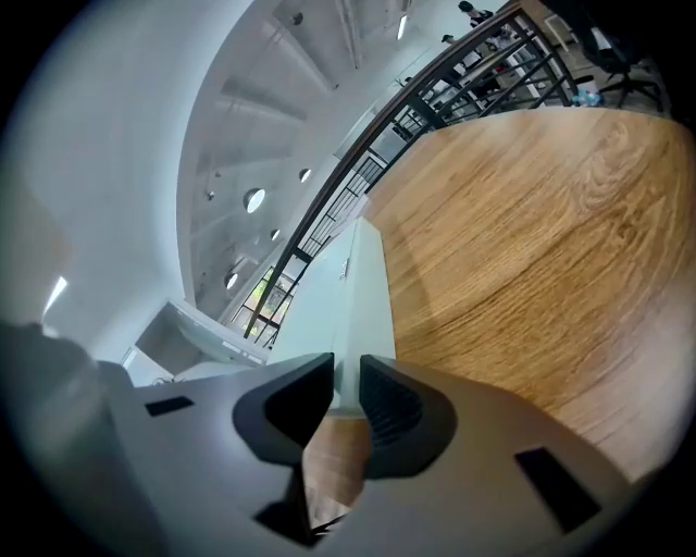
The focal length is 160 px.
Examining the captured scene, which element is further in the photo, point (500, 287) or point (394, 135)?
point (394, 135)

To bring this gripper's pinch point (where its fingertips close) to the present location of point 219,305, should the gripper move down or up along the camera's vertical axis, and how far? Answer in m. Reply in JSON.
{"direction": "down", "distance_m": 1.029}

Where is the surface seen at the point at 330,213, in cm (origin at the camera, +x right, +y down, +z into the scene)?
(-86.6, -278.0, 732.0)

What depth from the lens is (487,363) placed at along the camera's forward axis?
0.247 ft

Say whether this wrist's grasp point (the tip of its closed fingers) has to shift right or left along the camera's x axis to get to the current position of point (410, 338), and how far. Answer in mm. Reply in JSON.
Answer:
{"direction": "right", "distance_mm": 63}

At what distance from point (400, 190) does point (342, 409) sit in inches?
18.20

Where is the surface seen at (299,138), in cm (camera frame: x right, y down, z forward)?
(-193.1, -531.1, 522.6)

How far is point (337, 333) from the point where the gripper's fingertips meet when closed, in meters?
0.030

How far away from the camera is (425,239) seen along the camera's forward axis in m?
0.200

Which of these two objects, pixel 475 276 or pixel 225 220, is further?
pixel 225 220

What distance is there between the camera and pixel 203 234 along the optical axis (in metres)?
3.572

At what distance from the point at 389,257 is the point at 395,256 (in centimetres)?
1.2

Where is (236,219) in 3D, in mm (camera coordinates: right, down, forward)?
(-3840, -1862, 4818)

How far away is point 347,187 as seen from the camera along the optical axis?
6.662 meters

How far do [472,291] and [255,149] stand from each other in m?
5.650

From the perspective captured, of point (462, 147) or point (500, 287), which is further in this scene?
point (462, 147)

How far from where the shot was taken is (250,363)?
2.685 meters

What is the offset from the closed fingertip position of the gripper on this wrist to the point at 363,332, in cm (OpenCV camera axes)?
(2.0, -0.3, 2.8)

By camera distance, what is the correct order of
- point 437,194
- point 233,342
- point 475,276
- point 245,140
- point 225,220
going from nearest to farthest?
point 475,276, point 437,194, point 233,342, point 245,140, point 225,220

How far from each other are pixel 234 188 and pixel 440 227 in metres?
5.546

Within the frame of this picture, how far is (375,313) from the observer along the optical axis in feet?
0.501

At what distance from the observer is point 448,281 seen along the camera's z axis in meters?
0.138

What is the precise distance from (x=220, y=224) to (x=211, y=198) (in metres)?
2.162

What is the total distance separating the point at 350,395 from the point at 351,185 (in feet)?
24.998

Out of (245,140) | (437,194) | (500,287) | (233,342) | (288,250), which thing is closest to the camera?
(500,287)

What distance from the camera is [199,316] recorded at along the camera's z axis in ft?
6.619

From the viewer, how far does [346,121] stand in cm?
491.8
